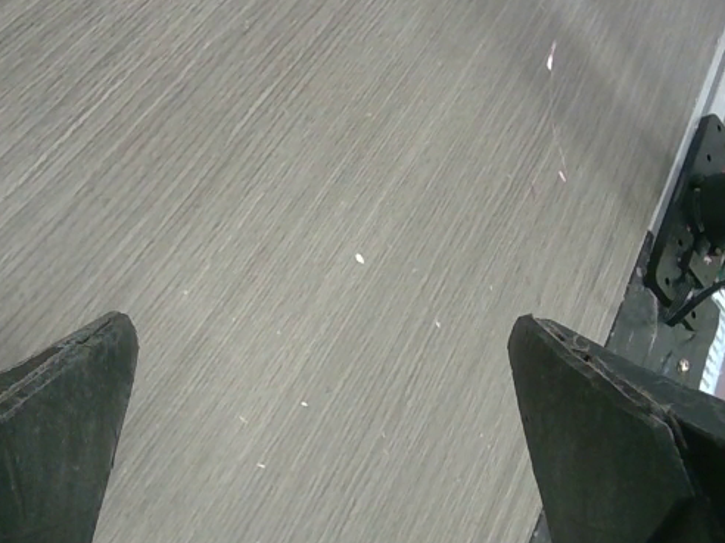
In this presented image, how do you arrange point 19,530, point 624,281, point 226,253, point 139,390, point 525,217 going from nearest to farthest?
point 19,530
point 139,390
point 226,253
point 525,217
point 624,281

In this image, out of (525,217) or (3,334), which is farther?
(525,217)

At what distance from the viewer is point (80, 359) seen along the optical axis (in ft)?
0.370

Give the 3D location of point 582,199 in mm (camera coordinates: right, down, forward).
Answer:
(156, -51, 454)

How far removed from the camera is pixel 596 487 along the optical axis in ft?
0.343

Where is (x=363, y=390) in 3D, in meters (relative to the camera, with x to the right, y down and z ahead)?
(0.000, 0.061, 0.327)

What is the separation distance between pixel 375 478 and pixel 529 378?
0.679 feet

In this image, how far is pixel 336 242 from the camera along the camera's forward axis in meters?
0.330

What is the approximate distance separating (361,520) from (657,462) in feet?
0.832

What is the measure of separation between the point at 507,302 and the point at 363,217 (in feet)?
0.378

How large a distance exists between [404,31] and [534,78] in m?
0.115

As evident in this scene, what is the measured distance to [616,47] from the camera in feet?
1.667

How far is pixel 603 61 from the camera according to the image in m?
0.494

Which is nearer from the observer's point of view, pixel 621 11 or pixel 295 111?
pixel 295 111

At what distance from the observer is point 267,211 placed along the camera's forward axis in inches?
12.14

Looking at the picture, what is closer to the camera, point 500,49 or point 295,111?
point 295,111

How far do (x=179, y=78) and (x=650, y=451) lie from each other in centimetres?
26.4

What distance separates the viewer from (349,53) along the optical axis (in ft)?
1.151

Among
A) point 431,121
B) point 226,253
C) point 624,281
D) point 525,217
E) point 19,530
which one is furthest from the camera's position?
point 624,281

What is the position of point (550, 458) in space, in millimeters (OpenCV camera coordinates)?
(36, 36, 125)

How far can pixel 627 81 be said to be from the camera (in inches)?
20.03

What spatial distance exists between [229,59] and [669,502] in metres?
0.281

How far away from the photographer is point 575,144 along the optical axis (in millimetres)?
458
